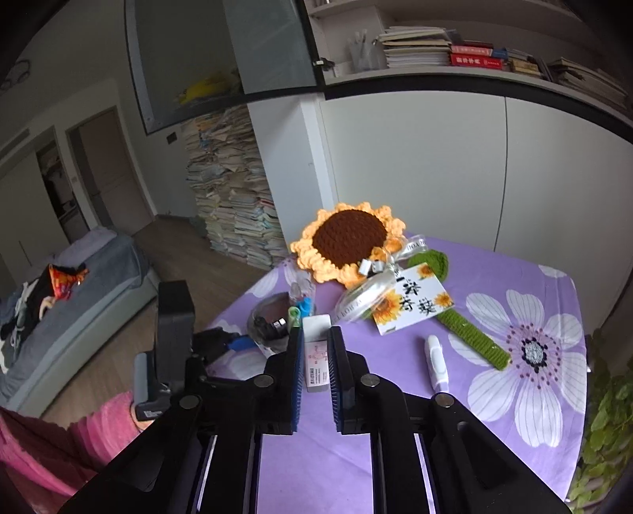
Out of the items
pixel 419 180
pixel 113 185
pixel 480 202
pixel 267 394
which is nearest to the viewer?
pixel 267 394

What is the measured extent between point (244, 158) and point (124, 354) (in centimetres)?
124.2

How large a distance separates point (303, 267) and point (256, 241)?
0.952 meters

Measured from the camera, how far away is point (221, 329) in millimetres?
277

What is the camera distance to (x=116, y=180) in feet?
8.214

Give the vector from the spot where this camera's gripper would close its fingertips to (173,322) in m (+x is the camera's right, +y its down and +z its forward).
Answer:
(-0.095, -0.001, 0.013)

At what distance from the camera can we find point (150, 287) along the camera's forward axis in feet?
4.079

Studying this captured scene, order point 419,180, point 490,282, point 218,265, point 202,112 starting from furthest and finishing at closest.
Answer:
point 218,265 → point 419,180 → point 202,112 → point 490,282

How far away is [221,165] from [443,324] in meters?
1.211

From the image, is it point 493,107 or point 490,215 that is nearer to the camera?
point 493,107

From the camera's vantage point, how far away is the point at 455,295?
0.327 meters

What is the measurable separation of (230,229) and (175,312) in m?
1.378

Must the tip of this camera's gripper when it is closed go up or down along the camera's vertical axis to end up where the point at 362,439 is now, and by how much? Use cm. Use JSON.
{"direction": "down", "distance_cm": 13.8}

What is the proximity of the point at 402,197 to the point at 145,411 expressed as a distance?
0.723 m

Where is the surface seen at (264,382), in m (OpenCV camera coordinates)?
(-0.017, 0.038, 0.075)

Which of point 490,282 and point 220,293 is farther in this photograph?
point 220,293

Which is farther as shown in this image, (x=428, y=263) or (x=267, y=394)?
(x=428, y=263)

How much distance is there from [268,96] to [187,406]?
604mm

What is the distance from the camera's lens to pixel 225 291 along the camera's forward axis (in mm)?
1309

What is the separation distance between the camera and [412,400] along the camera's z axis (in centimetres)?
6.8

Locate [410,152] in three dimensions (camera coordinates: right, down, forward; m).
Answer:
(0.253, -0.311, 0.554)

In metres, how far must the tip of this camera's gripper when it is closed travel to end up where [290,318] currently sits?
0.076

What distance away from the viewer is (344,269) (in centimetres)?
38.2

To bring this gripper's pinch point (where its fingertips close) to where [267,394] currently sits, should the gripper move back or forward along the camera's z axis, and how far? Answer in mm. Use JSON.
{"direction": "back", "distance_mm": 58}

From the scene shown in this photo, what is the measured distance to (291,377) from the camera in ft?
0.270

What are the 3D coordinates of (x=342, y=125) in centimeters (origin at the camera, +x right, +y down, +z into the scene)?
(8.0, -42.0, 61.7)

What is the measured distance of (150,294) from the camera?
125.2cm
